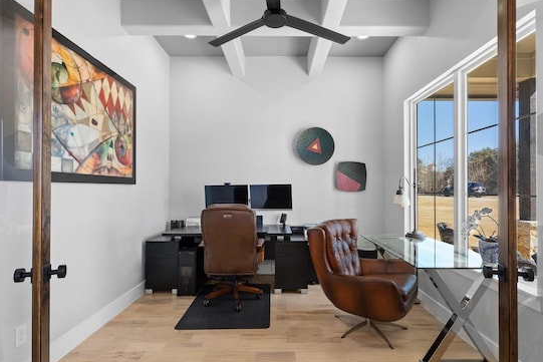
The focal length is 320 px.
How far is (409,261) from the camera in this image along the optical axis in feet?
6.96

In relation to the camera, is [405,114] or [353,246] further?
[405,114]

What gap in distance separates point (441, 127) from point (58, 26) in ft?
11.0

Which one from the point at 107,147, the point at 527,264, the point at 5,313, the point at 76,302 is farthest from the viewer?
the point at 107,147

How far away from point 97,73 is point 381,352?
10.5 ft

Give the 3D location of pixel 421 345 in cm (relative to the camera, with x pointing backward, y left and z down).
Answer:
(-245, -115, 127)

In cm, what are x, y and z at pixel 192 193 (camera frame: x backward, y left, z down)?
(-438, 108, 17)

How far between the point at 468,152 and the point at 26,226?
3.06 metres

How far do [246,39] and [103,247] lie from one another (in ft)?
9.16

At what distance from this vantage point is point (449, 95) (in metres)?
3.07

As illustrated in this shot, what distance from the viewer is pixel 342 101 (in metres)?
4.42

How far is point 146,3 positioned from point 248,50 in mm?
1402

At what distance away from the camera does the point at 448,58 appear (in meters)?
2.87

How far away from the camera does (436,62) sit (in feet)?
10.0

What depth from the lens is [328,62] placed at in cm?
443

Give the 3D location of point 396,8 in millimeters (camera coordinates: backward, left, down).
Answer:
(-3169, -1202, -1650)

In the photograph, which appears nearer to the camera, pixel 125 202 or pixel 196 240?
pixel 125 202

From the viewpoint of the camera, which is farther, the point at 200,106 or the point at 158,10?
the point at 200,106

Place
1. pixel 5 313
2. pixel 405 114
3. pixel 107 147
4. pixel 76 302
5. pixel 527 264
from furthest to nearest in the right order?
pixel 405 114 → pixel 107 147 → pixel 76 302 → pixel 5 313 → pixel 527 264

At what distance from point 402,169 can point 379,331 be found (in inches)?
78.2

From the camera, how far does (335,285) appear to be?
8.30ft

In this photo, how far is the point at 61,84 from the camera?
2348 mm

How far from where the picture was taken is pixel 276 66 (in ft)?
14.5
